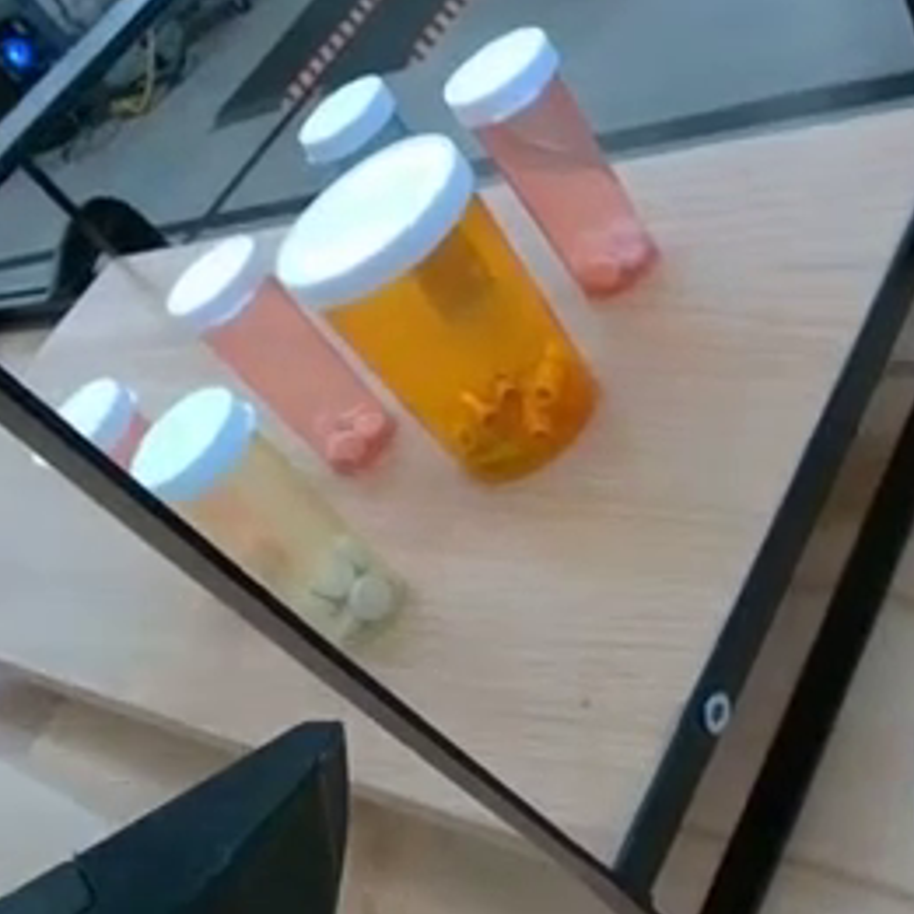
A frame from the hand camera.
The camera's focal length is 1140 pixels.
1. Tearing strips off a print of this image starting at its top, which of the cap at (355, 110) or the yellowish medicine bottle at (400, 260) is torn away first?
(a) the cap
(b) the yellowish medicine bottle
a
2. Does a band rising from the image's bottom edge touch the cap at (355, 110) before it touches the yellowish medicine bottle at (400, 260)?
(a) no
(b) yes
a
